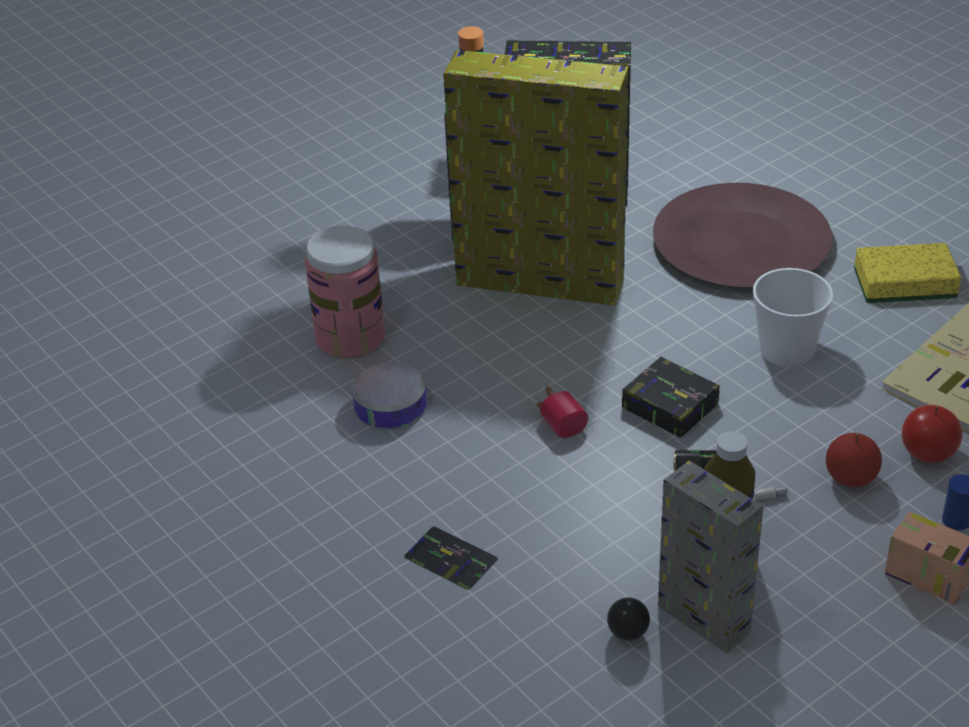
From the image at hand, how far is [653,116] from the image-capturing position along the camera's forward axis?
7.834 feet

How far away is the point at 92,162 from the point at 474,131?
684 mm

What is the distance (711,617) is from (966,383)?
1.616ft

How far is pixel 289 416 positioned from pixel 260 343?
14.5 centimetres

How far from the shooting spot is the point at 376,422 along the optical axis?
1891mm

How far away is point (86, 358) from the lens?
79.47 inches

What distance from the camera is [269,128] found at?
2404mm

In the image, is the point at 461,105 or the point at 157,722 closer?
the point at 157,722

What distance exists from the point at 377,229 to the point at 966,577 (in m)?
0.915

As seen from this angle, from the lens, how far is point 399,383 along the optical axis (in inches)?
75.04

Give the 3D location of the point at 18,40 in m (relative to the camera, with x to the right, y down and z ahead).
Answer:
(-0.743, -0.515, 2.633)

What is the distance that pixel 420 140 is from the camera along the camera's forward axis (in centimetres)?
236.3

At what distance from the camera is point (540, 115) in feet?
6.247

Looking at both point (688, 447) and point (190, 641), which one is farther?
point (688, 447)

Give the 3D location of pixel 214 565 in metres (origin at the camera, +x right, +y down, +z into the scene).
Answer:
(-0.286, 0.214, 1.747)

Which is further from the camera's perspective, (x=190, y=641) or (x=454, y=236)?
(x=454, y=236)

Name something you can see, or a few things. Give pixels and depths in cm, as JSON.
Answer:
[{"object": "jar", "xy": [344, 291], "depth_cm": 192.7}, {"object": "sponge", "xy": [907, 273], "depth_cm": 203.2}]

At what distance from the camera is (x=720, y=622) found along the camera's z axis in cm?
161.1
